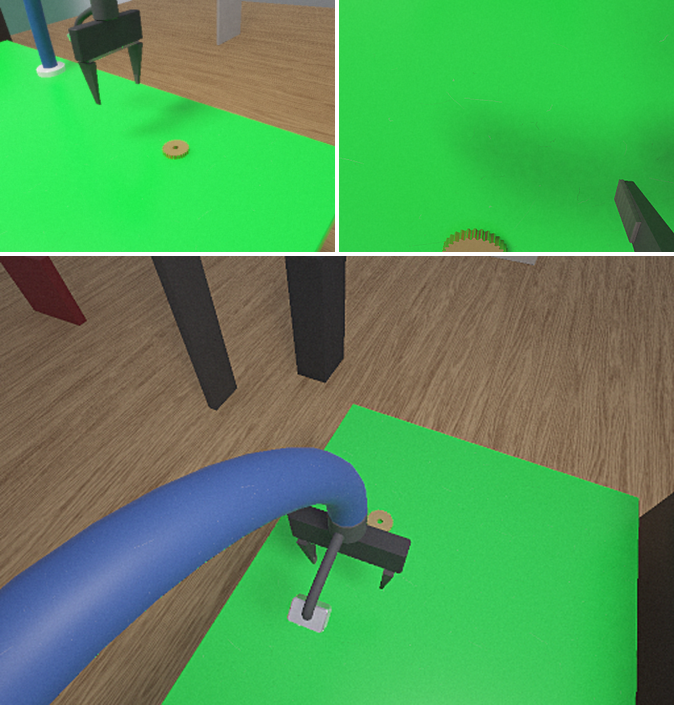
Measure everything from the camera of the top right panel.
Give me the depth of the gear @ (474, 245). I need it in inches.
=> 10.8
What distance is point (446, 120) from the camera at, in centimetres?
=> 22.0
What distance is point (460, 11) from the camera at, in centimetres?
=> 18.2
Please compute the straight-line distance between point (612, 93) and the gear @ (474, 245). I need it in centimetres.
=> 15.7
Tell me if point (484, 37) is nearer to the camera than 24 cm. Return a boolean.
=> True
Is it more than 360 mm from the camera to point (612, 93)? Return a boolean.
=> False
